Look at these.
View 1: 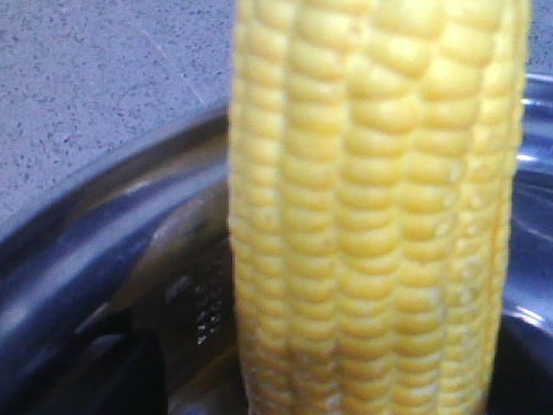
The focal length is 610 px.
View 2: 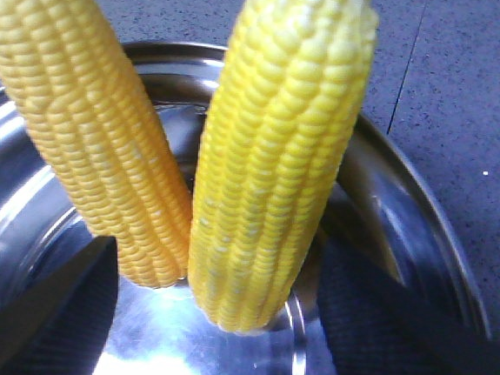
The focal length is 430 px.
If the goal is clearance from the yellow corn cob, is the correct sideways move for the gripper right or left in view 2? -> right
